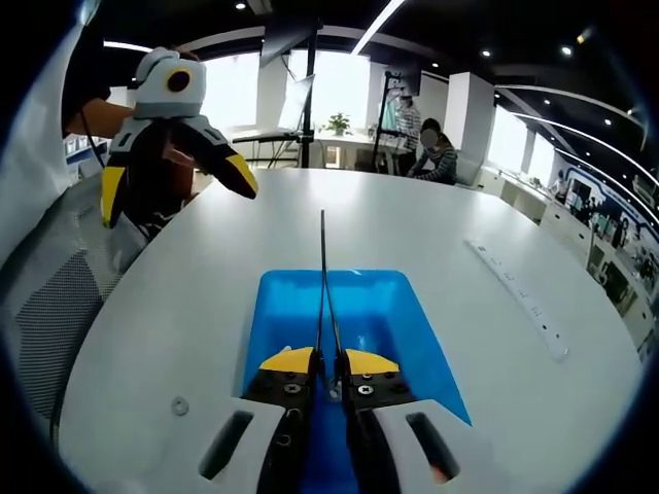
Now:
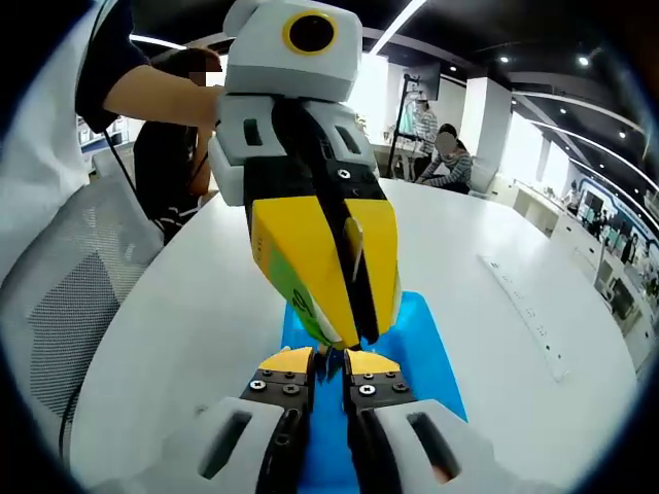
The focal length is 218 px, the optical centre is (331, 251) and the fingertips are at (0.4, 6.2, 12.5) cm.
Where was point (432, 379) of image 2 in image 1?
[424, 366]
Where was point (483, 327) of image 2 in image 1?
[474, 310]
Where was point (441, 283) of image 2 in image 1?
[429, 268]
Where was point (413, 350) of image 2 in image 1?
[400, 335]
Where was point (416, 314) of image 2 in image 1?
[400, 295]
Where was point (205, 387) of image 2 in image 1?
[186, 381]
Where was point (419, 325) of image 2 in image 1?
[405, 309]
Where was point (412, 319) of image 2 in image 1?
[396, 301]
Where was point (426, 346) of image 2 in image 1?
[415, 332]
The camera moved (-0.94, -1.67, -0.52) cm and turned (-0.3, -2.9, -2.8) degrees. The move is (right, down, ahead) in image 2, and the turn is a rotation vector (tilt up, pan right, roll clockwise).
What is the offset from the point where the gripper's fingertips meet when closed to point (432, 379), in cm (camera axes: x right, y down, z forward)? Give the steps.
In image 1: (424, 366)
Lens distortion: too large to triangulate
Estimated depth ≈ 13.6 cm
Right of the camera ≈ 8.0 cm
Down from the camera ≈ 10.1 cm
Offset = (right, down, depth) - fingertips = (8.0, 10.1, 13.6) - (0.4, 6.2, 12.5) = (7.6, 3.9, 1.1) cm
Would closing now pinch that exact spot? no
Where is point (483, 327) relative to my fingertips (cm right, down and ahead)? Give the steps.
In image 1: (474, 310)
Lens distortion: too large to triangulate
Estimated depth ≈ 21.6 cm
Right of the camera ≈ 19.5 cm
Down from the camera ≈ 9.8 cm
Offset = (right, down, depth) - fingertips = (19.5, 9.8, 21.6) - (0.4, 6.2, 12.5) = (19.1, 3.6, 9.1) cm
Would closing now pinch that exact spot? no
